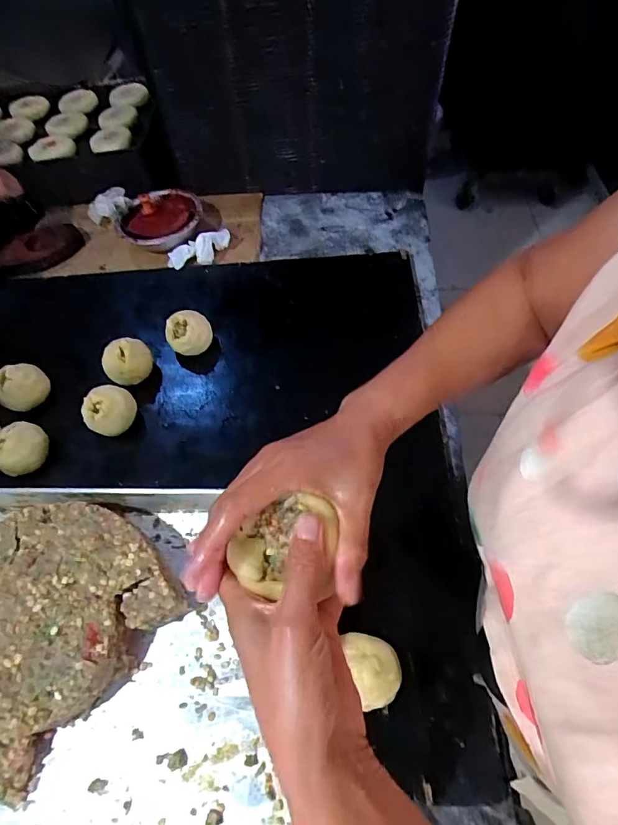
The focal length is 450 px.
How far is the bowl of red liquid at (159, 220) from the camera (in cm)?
95.0
